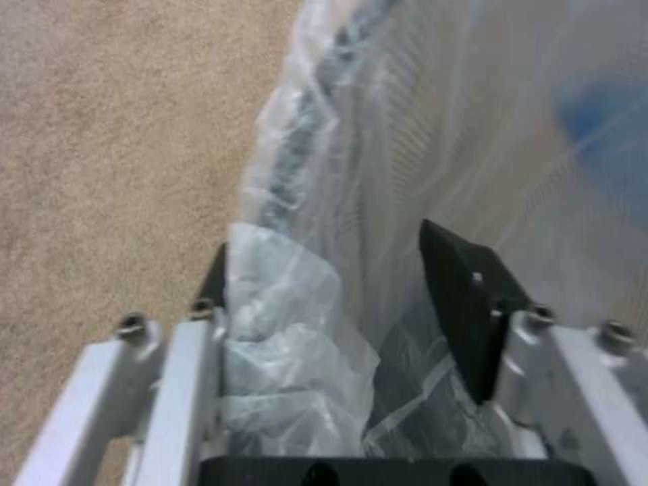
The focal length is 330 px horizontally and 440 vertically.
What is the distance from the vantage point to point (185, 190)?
36.7cm

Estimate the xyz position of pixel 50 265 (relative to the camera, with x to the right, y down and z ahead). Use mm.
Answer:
(-272, 15, 329)

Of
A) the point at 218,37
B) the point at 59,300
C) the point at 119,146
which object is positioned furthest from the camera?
the point at 218,37

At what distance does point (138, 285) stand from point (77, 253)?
0.071m

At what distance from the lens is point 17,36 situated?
1.406 feet

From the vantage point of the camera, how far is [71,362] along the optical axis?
0.300 metres

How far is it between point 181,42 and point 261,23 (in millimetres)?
106

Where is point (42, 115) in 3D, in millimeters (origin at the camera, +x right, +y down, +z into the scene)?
(-332, -116, 390)

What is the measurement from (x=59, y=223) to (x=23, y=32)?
0.240m

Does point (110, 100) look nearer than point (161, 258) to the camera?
No

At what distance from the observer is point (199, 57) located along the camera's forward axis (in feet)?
1.401

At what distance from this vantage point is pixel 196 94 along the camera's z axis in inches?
16.12

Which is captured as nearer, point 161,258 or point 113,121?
point 161,258

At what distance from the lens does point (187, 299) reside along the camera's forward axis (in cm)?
32.8

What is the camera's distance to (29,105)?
15.49 inches

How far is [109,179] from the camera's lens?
1.203ft

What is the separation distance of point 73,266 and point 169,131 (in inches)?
5.88

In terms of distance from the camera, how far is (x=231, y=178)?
1.229 ft

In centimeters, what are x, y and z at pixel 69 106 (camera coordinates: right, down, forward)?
(-30.6, -12.6, 39.6)

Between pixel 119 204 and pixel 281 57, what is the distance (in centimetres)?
23.4

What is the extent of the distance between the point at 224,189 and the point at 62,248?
0.549 feet

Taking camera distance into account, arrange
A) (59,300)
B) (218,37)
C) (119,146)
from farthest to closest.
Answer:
1. (218,37)
2. (119,146)
3. (59,300)
